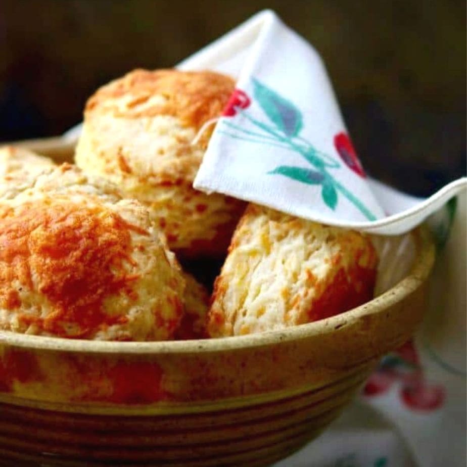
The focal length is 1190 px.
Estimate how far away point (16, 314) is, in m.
0.363
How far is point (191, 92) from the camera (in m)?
0.433
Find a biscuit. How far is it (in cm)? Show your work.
Pixel: (161, 151)
Opposite edges: (127, 74), (210, 254)
Size in pixels = sqrt((210 - 127)**2 + (254 - 74)**2) = 198 px
True size ~ 7.0 cm
Distance = focal length * true size / size in pixels = 1190 * 7.0 / 198 = 42.1 cm
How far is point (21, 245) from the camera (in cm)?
37.0
